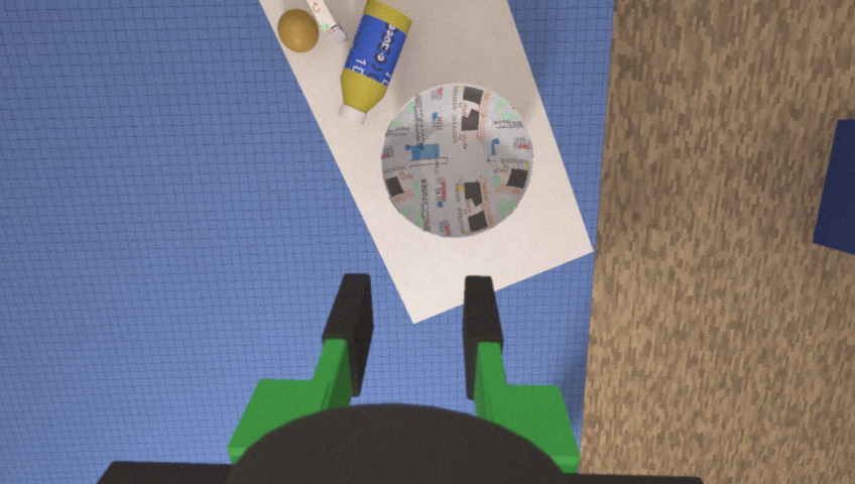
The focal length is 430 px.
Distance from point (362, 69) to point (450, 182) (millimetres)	162 millimeters
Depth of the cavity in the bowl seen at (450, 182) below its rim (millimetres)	75 millimeters
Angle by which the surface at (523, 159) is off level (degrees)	76°
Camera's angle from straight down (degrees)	15°
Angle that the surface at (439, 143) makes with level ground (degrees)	0°
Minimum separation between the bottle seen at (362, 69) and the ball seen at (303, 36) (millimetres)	37 millimeters
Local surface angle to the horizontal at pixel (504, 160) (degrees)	51°
